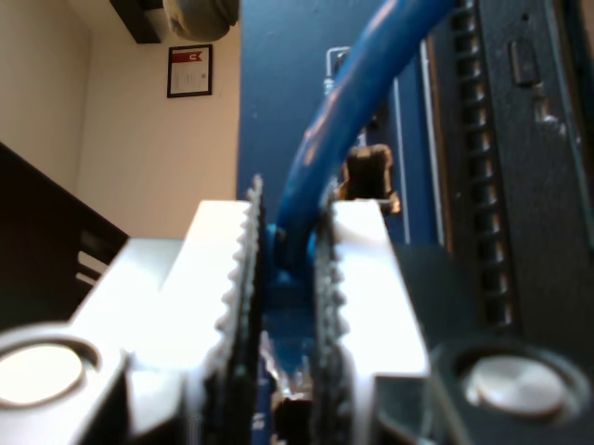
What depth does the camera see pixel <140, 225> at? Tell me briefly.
162.0 inches from the camera.

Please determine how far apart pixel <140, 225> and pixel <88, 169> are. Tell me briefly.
~25.6 inches

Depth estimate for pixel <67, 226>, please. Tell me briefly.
Maybe 16.4 inches.

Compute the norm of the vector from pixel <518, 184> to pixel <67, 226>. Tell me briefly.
14.3 inches

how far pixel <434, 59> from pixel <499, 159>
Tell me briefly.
approx 1.2 inches

